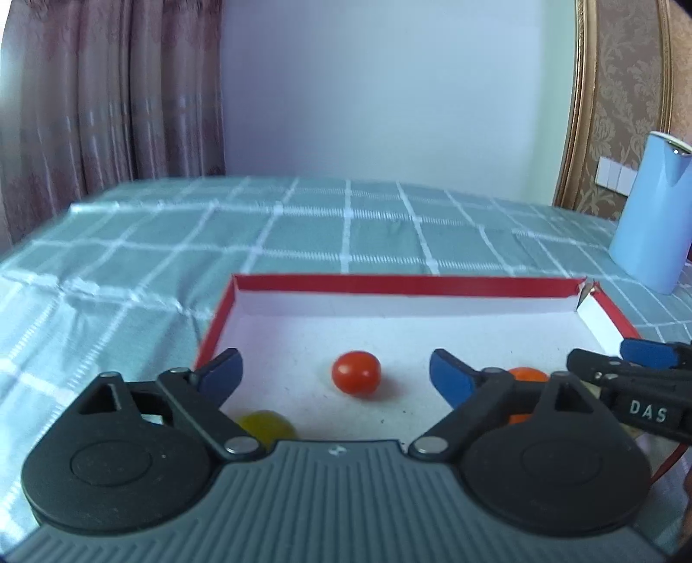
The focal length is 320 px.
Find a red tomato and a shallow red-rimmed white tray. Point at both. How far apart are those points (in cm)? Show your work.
Red tomato: pixel (356, 373), depth ≈ 17.1 cm
Shallow red-rimmed white tray: pixel (407, 285), depth ≈ 23.5 cm
Difference across the image ≈ 6.2 cm
Depth difference = 23.5 - 17.1 = 6.4 cm
Total distance = sqrt(difference across the image^2 + depth difference^2) = sqrt(6.2^2 + 6.4^2) = 8.9 cm
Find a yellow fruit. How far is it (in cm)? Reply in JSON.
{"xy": [265, 425], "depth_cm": 12.9}
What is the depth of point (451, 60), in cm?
80.4
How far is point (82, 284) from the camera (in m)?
0.249
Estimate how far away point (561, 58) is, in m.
0.649
